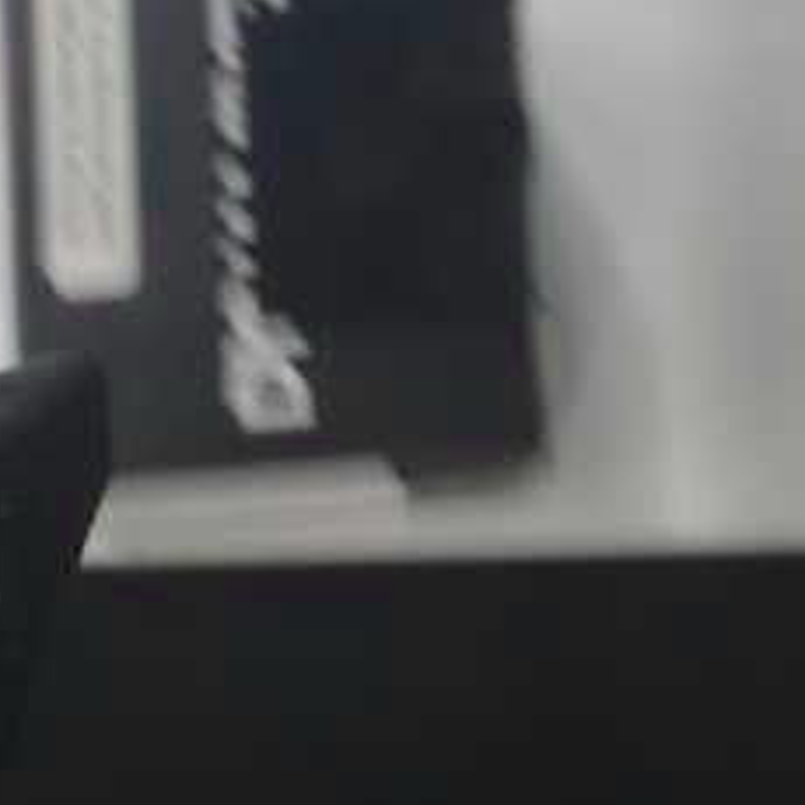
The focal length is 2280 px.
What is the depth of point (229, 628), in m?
0.26
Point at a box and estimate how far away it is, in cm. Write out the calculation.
Position in the image: (260, 75)
Endpoints: (15, 191), (522, 168)
Apparent size = √((522 − 15)² + (191 − 168)²) = 508 px
Physical size ≈ 4.6 cm
Distance = focal length × physical size / apparent size = 2280 × 4.6 / 508 = 20.6 cm
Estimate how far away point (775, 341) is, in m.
0.26
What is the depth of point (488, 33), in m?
0.21
